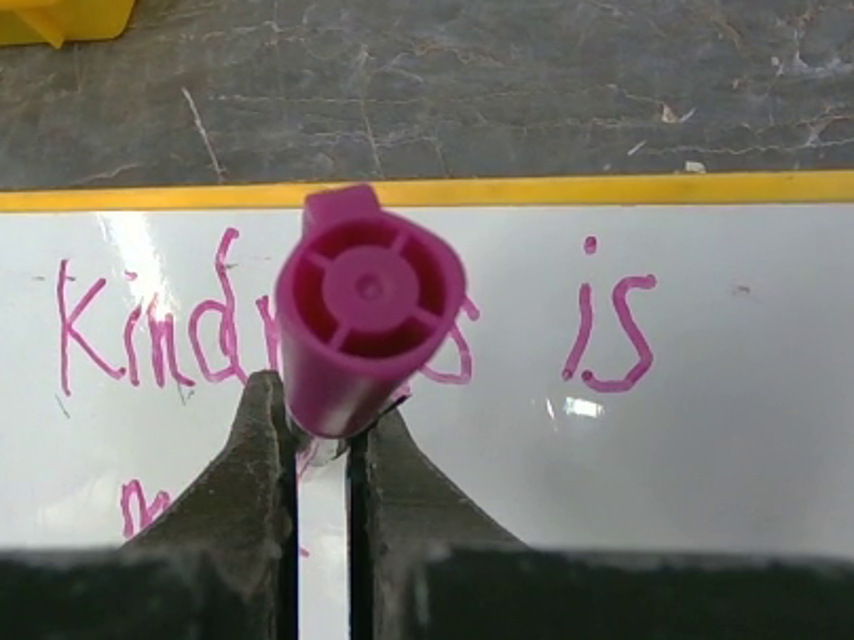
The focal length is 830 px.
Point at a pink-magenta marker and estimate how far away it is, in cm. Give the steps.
Location: (368, 286)
Edge pixels: (284, 270), (419, 368)
Apparent size = sqrt((419 - 284)^2 + (368 - 270)^2) = 167 px
Real size ≈ 1.3 cm
Depth = focal length * real size / apparent size = 830 * 1.3 / 167 = 6.5 cm
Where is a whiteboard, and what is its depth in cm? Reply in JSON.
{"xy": [762, 364], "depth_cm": 15.5}
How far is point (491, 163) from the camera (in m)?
0.34
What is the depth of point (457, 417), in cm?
18.8
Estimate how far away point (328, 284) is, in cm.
6.3
